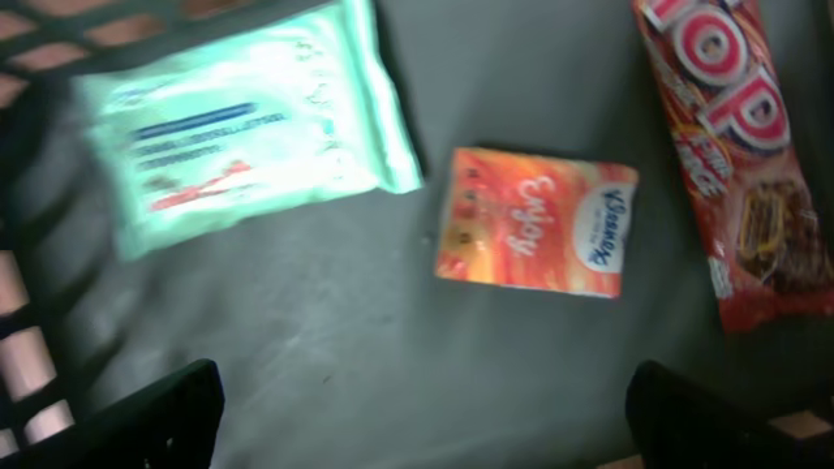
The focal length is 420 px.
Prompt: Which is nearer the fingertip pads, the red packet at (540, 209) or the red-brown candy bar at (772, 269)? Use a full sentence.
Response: When the red packet at (540, 209) and the red-brown candy bar at (772, 269) are compared by distance to the fingertips, the closer is the red packet.

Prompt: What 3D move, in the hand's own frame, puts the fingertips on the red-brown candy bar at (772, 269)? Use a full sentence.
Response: In the tool frame, the offset from the fingertips to the red-brown candy bar at (772, 269) is 153 mm right, 21 mm down and 86 mm forward.

